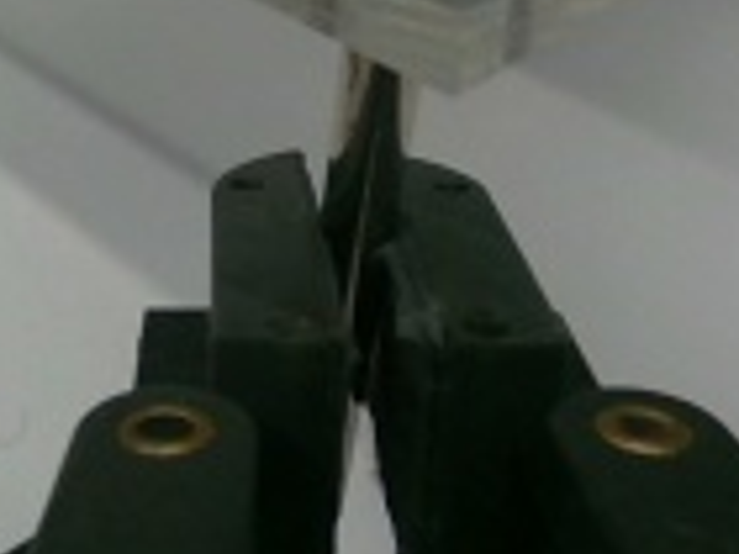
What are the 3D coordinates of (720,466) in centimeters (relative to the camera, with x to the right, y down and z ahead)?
(2.0, 1.1, 7.0)

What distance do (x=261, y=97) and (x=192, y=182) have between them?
23mm

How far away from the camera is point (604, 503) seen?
2.62 inches

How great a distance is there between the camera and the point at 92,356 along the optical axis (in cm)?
17.9

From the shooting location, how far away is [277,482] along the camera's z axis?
76 mm

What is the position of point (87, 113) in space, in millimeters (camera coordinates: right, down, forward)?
(-53, -31, 211)

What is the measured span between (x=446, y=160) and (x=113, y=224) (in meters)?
0.06

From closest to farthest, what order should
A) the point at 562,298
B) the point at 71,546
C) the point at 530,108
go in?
the point at 71,546 → the point at 562,298 → the point at 530,108

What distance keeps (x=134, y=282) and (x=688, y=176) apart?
9.1 centimetres

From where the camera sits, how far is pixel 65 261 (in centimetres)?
19.0

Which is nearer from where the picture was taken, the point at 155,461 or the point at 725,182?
the point at 155,461

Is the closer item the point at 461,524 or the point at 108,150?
the point at 461,524

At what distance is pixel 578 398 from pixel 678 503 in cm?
1.1

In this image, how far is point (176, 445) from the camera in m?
0.07

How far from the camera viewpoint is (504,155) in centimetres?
19.6

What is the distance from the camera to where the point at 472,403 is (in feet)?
0.25

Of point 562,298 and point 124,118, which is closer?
point 562,298

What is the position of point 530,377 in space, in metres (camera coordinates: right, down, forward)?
(0.010, 0.006, 0.075)

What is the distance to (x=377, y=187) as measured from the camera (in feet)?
0.28

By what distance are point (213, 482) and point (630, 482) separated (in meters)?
0.02

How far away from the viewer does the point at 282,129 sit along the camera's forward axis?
0.20 m

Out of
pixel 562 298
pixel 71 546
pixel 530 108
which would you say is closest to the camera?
pixel 71 546

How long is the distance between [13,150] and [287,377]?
0.485 feet
